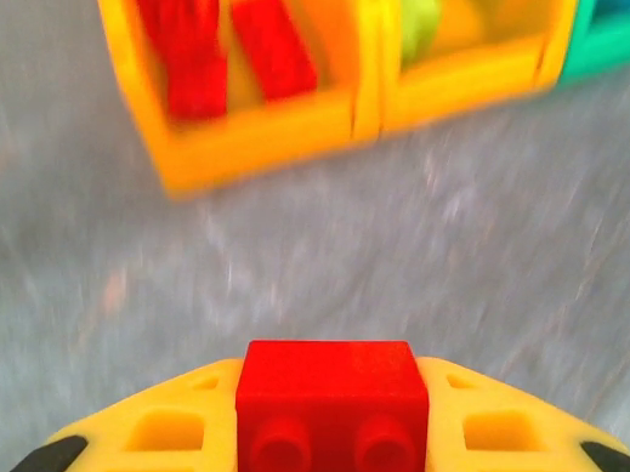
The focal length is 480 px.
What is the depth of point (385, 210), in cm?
28.8
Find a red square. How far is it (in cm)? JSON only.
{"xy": [331, 411], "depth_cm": 6.7}
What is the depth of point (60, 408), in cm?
23.9
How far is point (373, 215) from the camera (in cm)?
28.6
